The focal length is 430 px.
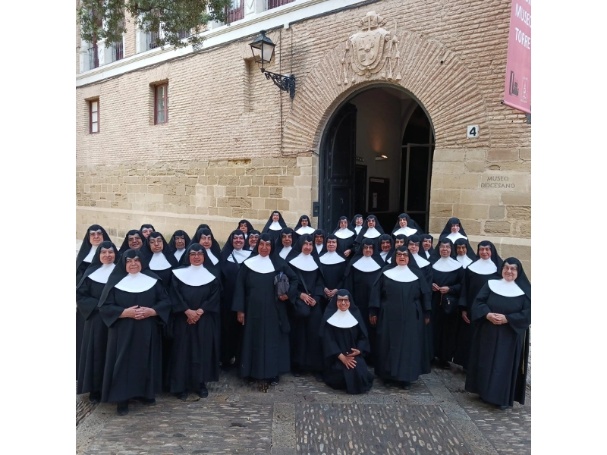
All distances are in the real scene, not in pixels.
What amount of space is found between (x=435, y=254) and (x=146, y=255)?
370 centimetres

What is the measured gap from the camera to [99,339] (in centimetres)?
420

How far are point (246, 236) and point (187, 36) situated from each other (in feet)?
24.6

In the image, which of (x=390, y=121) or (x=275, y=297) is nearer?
(x=275, y=297)

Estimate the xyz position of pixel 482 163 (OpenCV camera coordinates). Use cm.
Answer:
(319, -114, 776)

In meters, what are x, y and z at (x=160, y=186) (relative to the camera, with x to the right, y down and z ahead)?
(-4.23, -1.22, 12.86)

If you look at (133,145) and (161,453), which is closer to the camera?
(161,453)

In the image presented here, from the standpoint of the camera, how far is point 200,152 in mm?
11766

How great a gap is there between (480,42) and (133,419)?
7.73 m

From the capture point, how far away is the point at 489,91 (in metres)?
7.55

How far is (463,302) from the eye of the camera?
502cm

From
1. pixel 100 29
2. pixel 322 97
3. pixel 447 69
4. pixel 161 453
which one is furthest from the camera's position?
pixel 322 97

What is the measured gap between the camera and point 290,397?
4.57 m

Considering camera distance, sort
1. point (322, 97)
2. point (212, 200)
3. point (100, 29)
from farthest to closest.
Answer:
point (212, 200) > point (322, 97) > point (100, 29)

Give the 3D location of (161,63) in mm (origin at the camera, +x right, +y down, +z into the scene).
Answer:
(-4068, -4697, 12430)

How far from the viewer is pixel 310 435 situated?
12.5 feet

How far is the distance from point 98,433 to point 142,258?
1.57 metres

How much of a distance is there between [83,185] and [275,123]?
8926 millimetres

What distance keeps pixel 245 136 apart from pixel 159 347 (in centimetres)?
741

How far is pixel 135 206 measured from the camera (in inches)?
540

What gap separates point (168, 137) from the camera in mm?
12414

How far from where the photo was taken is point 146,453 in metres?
3.52
